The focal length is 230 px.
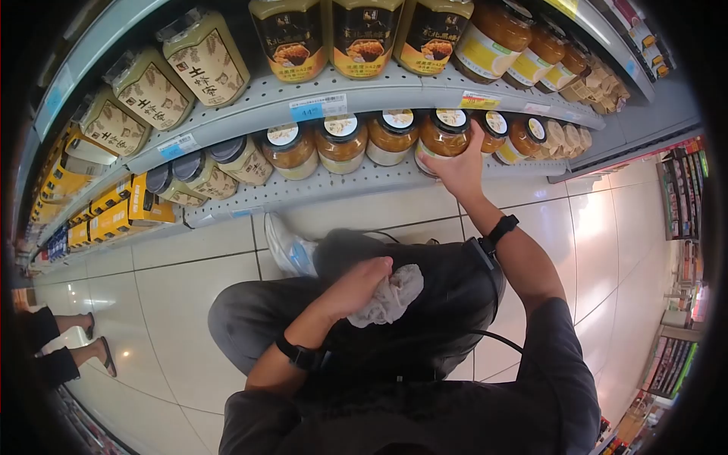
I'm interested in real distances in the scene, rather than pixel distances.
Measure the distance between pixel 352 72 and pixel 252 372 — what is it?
0.48m

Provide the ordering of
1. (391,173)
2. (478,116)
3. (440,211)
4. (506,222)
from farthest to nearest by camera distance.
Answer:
(440,211) > (391,173) > (478,116) > (506,222)

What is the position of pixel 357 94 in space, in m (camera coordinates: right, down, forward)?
(-0.007, -0.187, 0.283)

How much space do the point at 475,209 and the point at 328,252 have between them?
339mm

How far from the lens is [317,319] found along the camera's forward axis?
33.5 centimetres

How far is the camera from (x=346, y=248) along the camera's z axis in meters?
0.54

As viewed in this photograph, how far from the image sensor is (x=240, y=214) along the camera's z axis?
493 mm

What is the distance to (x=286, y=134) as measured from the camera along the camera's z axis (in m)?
0.34

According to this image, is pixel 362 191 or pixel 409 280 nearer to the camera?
pixel 409 280

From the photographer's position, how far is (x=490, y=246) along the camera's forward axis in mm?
357

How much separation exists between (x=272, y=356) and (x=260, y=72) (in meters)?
0.45

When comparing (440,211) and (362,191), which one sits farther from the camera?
(440,211)

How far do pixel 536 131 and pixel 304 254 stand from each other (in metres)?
0.62

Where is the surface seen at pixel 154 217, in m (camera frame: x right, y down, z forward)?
(-0.478, -0.029, 0.378)

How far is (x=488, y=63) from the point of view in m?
0.23

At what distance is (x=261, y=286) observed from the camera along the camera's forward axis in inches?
16.84

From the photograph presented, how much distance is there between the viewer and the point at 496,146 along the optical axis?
1.354 ft

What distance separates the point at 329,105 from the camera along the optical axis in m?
0.29

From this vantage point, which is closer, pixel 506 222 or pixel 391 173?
pixel 506 222

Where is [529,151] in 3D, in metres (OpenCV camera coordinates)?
(0.396, -0.185, 0.424)

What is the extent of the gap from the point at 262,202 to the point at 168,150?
25.3 centimetres

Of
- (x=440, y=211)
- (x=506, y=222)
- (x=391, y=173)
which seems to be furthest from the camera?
(x=440, y=211)

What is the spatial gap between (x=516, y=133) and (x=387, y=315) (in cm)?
48.2
